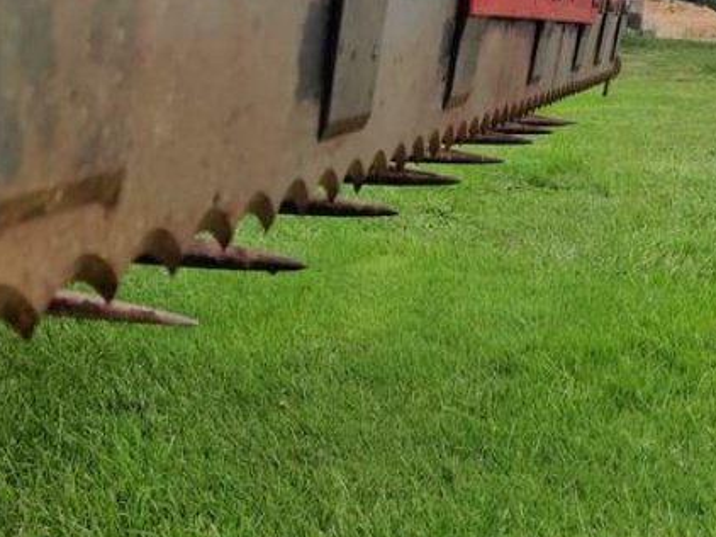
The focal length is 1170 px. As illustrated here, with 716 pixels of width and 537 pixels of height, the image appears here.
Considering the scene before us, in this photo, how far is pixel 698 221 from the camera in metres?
7.29

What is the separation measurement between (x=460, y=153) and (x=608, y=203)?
5171mm

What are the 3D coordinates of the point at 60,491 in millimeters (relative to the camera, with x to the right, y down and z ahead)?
(-774, 581, 3052)

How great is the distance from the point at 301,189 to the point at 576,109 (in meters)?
14.9

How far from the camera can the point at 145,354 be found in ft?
13.4

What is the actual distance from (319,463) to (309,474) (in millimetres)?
92

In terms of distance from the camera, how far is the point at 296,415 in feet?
11.9

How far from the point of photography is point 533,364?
424 cm

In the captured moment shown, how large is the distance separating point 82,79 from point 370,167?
33.2 inches

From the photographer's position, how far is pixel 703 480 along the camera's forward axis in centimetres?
329

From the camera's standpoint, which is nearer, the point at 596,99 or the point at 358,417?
the point at 358,417

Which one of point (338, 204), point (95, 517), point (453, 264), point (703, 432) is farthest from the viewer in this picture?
point (453, 264)

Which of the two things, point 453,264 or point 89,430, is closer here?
point 89,430

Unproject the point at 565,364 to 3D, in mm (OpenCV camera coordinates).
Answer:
(762, 351, 4255)

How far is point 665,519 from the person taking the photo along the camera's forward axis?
120 inches

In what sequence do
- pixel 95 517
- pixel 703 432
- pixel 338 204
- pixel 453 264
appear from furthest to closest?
1. pixel 453 264
2. pixel 703 432
3. pixel 95 517
4. pixel 338 204

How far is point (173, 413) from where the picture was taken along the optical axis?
11.8 ft

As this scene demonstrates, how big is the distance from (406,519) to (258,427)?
27.6 inches

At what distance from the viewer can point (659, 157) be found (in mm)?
10703

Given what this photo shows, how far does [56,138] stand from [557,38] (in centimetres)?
246

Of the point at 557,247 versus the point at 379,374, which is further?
the point at 557,247

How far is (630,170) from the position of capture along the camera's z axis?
9.51 meters

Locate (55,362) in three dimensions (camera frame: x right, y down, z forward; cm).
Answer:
(-101, 32, 395)
